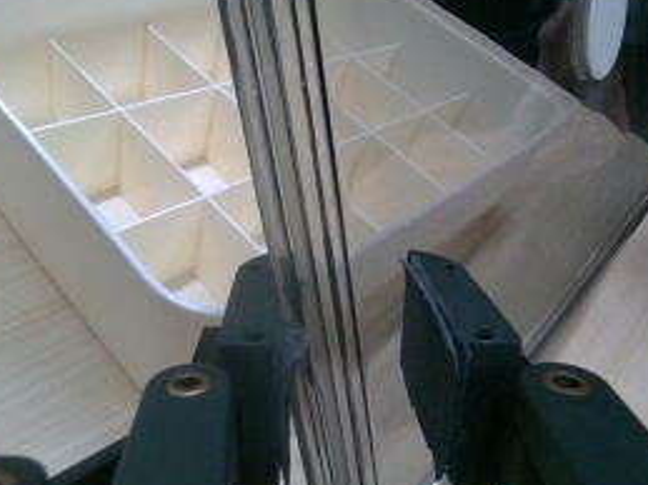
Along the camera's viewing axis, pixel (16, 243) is 23.5 centimetres out.
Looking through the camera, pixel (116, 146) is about 25.2 centimetres away.
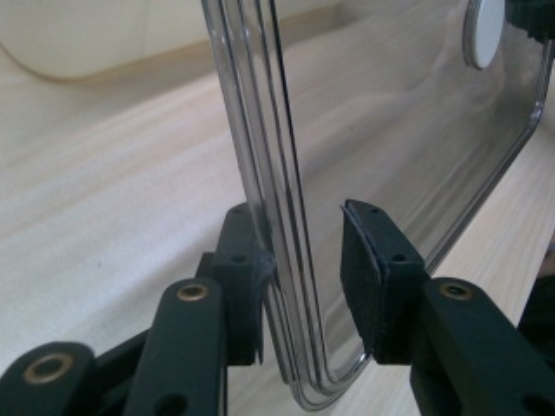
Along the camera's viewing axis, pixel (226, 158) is 20.3 centimetres out.
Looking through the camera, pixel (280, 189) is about 8.1 centimetres away.
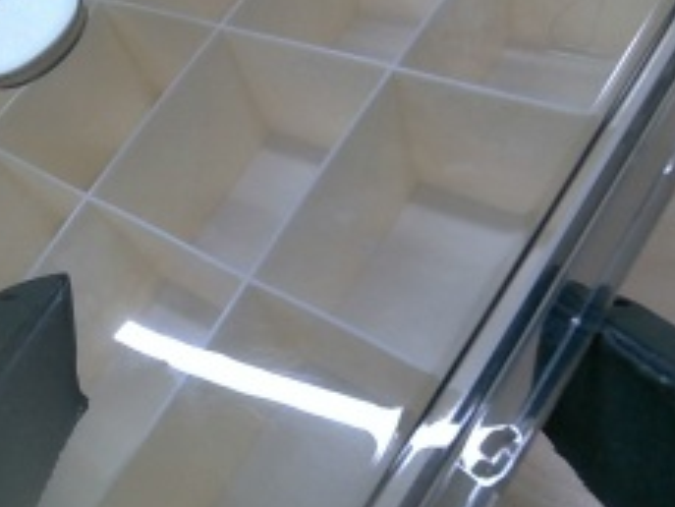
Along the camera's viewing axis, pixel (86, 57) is 20.8 centimetres out.
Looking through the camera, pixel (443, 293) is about 18.0 centimetres away.
